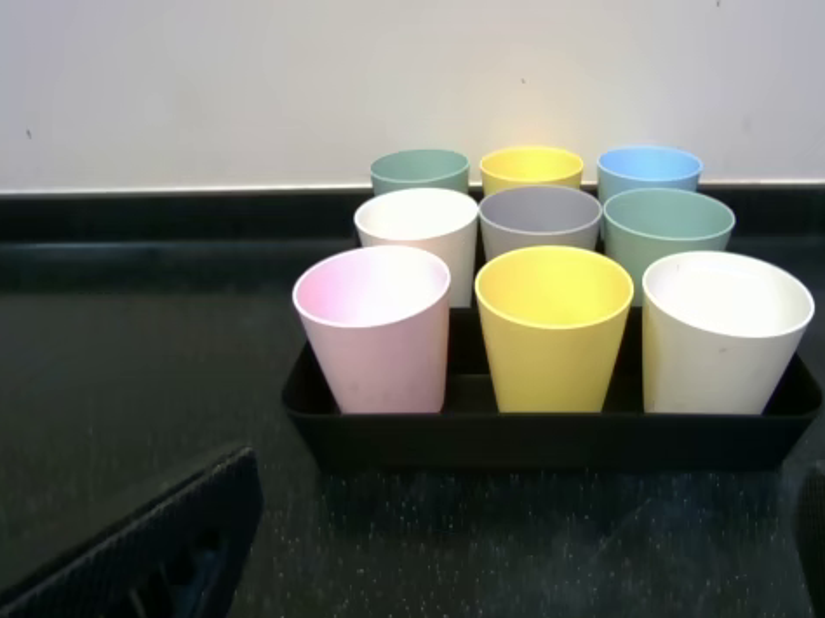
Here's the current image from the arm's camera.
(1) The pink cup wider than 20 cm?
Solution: No.
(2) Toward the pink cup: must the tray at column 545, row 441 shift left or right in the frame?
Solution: Left.
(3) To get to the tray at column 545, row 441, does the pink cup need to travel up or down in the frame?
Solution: Down.
